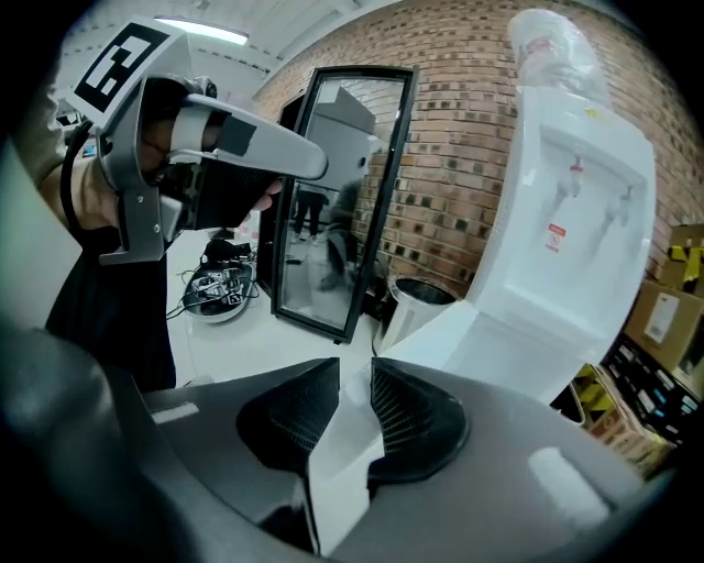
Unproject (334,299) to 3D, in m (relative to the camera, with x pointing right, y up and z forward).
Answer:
(-0.077, -0.086, 0.643)

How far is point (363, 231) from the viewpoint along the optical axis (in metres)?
0.53

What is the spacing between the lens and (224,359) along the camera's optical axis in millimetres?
443

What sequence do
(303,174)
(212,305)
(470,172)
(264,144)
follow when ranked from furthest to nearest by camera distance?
(212,305)
(470,172)
(303,174)
(264,144)

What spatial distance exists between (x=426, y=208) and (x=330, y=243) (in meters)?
0.43

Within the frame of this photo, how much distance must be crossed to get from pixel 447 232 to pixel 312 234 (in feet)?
1.75

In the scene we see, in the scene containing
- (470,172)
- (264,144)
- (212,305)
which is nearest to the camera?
(264,144)

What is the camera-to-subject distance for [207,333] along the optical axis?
49.7cm

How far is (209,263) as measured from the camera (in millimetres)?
687

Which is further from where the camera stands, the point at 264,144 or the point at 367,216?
the point at 367,216

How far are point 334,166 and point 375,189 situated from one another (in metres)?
0.18

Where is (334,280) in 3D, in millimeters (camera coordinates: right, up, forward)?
(-76, -12, 639)

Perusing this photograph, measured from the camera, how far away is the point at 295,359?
53.6 centimetres

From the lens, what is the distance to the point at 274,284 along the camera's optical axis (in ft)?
2.03

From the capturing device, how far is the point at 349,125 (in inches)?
17.53

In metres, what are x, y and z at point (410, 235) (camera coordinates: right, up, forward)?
(0.253, 0.189, 0.710)

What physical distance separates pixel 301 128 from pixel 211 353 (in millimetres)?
852

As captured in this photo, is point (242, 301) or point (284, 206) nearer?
point (284, 206)

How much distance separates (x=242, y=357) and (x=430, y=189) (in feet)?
3.18

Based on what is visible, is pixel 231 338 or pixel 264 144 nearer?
pixel 264 144

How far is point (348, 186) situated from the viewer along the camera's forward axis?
1.739 feet

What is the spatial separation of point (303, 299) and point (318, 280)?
4.29 inches

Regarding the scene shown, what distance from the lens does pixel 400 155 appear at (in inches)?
15.98
